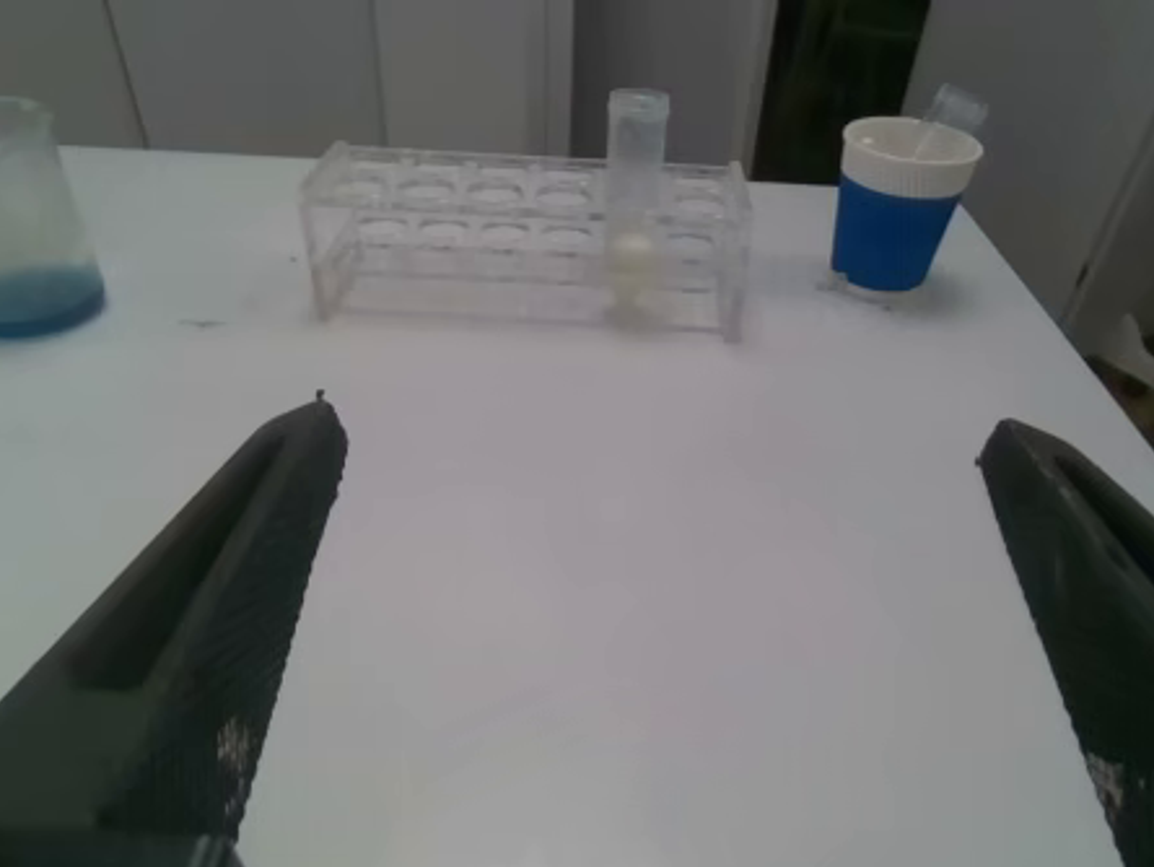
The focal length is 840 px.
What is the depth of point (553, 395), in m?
0.42
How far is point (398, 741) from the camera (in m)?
0.27
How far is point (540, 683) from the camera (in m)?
0.29
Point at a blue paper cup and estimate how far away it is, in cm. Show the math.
Position in the image: (906, 157)
Opposite edges: (898, 290), (915, 120)
Apparent size = √((915 − 898)² + (290 − 120)²) = 171 px
Actual size ≈ 10.1 cm
Distance from the camera = focal length × actual size ÷ apparent size = 840 × 10.1 ÷ 171 = 49.6 cm
